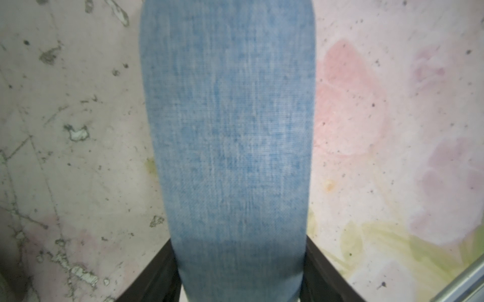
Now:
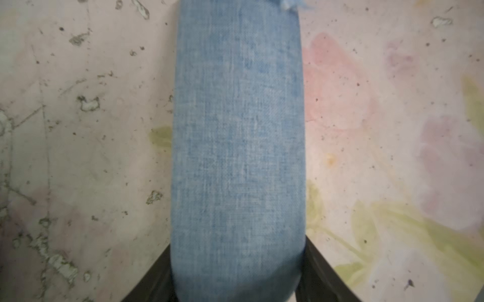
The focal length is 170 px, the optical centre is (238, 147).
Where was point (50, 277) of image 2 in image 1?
[75, 282]
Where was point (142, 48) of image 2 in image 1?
[126, 66]
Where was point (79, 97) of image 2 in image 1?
[66, 126]
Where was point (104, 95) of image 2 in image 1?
[92, 123]
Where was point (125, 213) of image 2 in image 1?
[132, 234]
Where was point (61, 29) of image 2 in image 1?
[26, 42]
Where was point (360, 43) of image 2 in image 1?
[386, 53]
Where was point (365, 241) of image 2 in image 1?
[350, 254]
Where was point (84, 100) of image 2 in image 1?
[71, 129]
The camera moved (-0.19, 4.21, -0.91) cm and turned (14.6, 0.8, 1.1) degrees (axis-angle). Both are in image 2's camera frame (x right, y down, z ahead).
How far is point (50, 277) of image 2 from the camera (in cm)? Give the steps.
Match in image 1: (75, 282)
Lens distortion: small, but non-square pixels can throw off triangulation
Estimated depth ≈ 9.2 cm
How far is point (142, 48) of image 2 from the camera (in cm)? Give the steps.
Match in image 1: (126, 66)
Lens distortion: small, but non-square pixels can throw off triangulation
Estimated depth ≈ 10.5 cm
